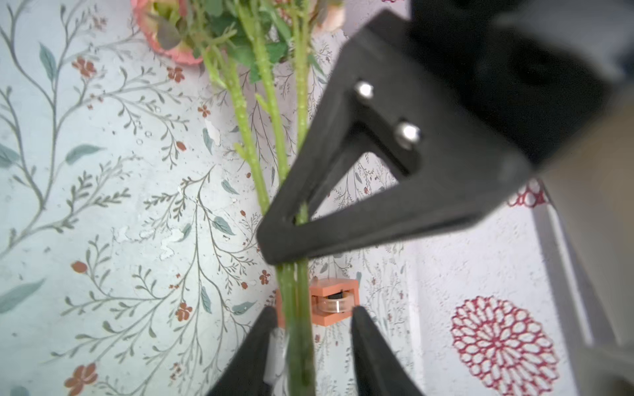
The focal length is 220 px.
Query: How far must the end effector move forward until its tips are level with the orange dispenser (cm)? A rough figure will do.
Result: 15 centimeters
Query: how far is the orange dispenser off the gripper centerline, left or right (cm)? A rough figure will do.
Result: 1 centimeter right
